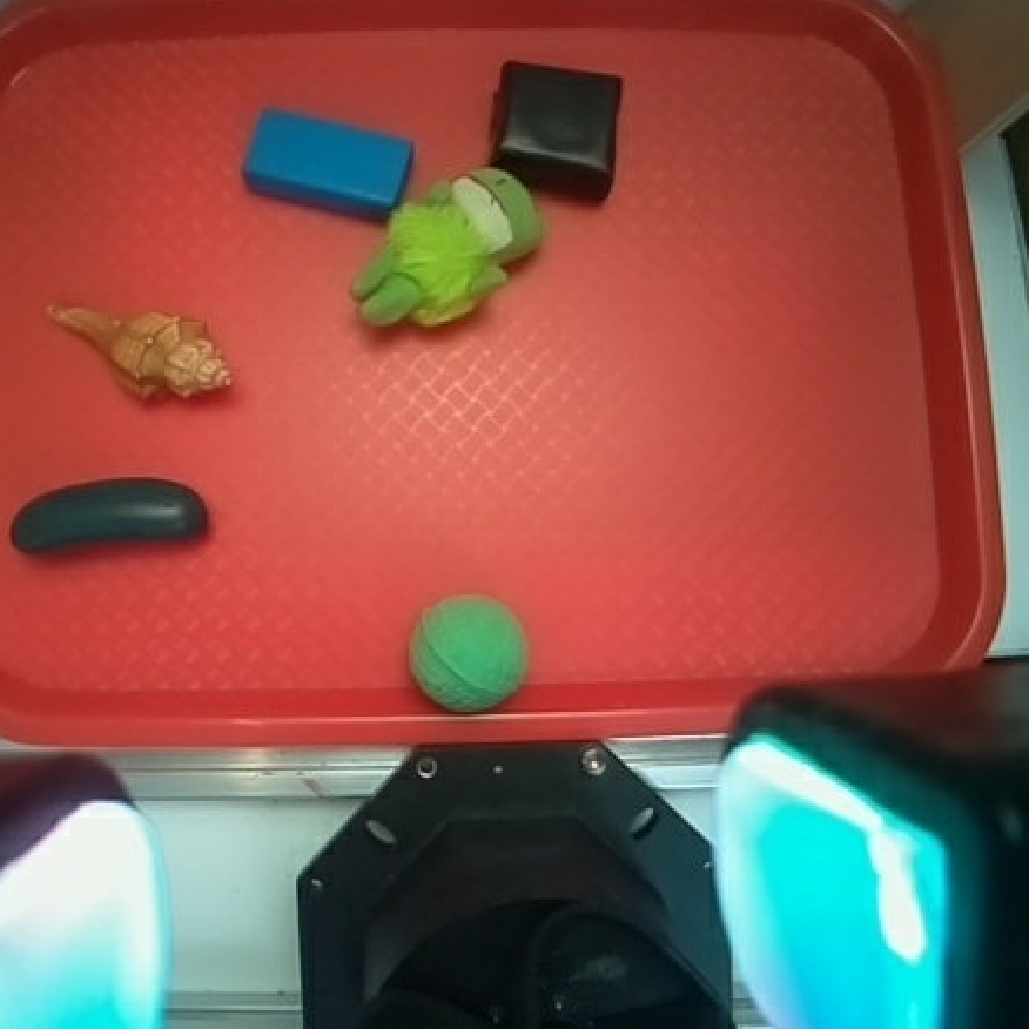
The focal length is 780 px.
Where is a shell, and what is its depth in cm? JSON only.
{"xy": [149, 348], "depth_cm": 27.3}
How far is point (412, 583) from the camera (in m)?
0.295
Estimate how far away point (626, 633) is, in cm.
29.5
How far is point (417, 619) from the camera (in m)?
0.294
